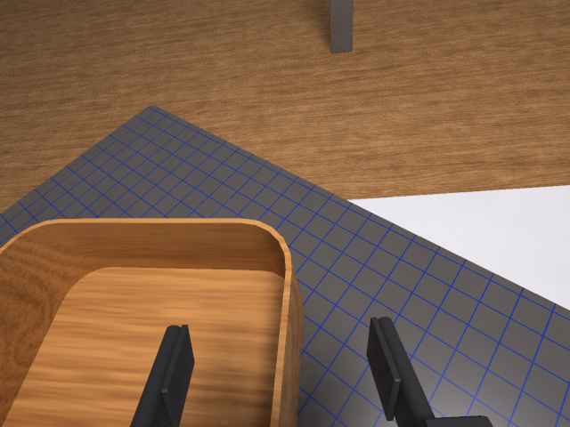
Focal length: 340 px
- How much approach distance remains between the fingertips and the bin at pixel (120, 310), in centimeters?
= 14.4
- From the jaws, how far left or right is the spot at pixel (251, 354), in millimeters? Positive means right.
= -21
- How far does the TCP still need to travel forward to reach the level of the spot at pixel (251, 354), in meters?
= 0.097
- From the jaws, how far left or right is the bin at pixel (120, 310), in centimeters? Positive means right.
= -13.8
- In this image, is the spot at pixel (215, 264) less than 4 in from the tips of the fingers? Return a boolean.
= False
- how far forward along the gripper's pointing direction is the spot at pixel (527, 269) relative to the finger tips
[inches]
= 5.0
